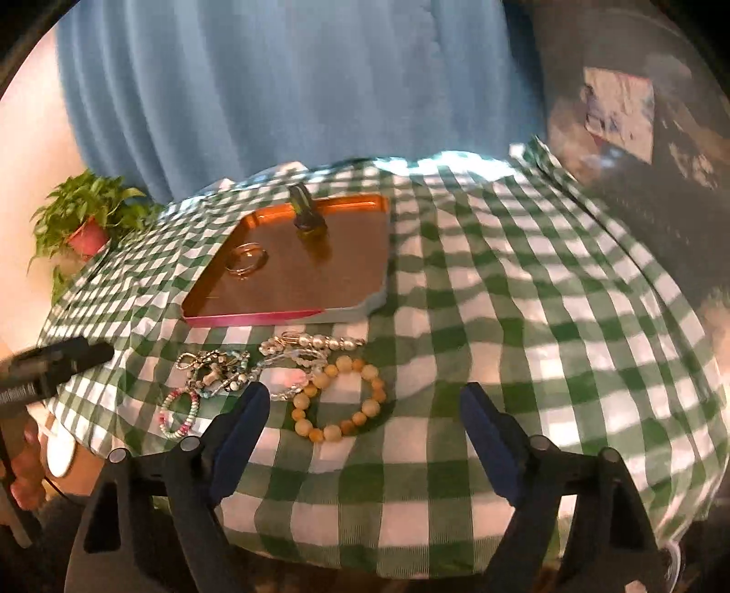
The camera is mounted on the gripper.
Operator: What depth does the camera see the copper tray seen at 283,316 at in centimetres? Format: JSON
Robot: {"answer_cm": 25.6}
Operator: Who's farther from the camera here, pixel 281,108 or pixel 396,339? Format: JSON
Robot: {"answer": "pixel 281,108"}
Operator: If I'm looking through this camera, how far away is pixel 387,371 in centimetres? Format: JSON
Robot: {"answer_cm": 21.1}
Operator: What is the depth value of pixel 467,513 in centimetres? Format: JSON
Robot: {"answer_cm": 13.0}
Operator: What depth does the camera see pixel 297,285 at in centimetres? Format: JSON
Robot: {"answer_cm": 30.7}
Operator: So how far away from us is pixel 242,384 in this picture in centimetres? Format: JSON
Robot: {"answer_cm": 22.1}
Operator: What's the length of the vector from pixel 185,343 to the copper tray seen at 283,316 in centimetres? Format: JSON
Robot: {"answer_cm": 13.0}
